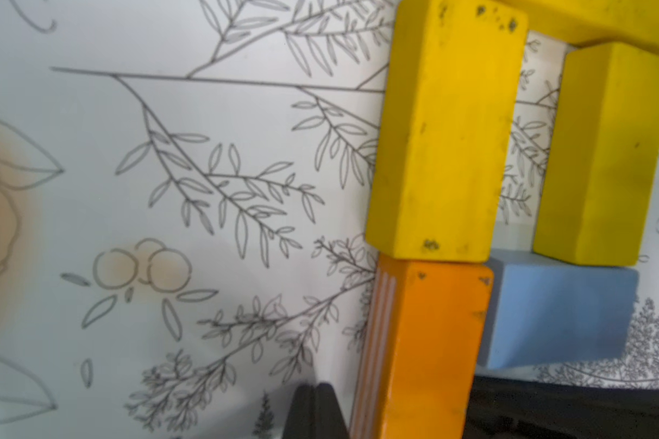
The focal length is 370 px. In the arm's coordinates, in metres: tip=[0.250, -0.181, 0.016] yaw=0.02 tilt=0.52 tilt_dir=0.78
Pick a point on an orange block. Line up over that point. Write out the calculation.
Orange block: pixel (420, 378)
Where the gripper would land: (305, 397)
Gap right in the picture ≈ 0.023 m
Gap up in the picture ≈ 0.010 m
Picture right, in the arm's axes = (cos(yaw), sin(yaw)) = (cos(0.02), sin(0.02)) = (1.000, 0.020)
Picture up, in the arm's axes = (-sin(yaw), cos(yaw)) = (-0.020, 1.000)
Move = gap right * picture right + gap up * picture up = 0.023 * (1.000, 0.020) + 0.010 * (-0.020, 1.000) = (0.023, 0.010) m
Goal = tip + move = (0.250, -0.181) + (0.023, 0.010) = (0.273, -0.171) m
Distance to move = sqrt(0.023^2 + 0.010^2) = 0.025 m
Lined up already (within 0.02 m)? 0.025 >= 0.02, so no
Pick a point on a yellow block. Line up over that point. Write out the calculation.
Yellow block: pixel (443, 123)
Where the gripper would land: (305, 397)
Gap right in the picture ≈ 0.027 m
Gap up in the picture ≈ 0.066 m
Picture right, in the arm's axes = (cos(yaw), sin(yaw)) = (cos(0.02), sin(0.02)) = (1.000, 0.020)
Picture up, in the arm's axes = (-sin(yaw), cos(yaw)) = (-0.020, 1.000)
Move = gap right * picture right + gap up * picture up = 0.027 * (1.000, 0.020) + 0.066 * (-0.020, 1.000) = (0.026, 0.067) m
Goal = tip + move = (0.250, -0.181) + (0.026, 0.067) = (0.276, -0.114) m
Distance to move = sqrt(0.026^2 + 0.067^2) = 0.072 m
Lined up already (within 0.02 m)? 0.072 >= 0.02, so no
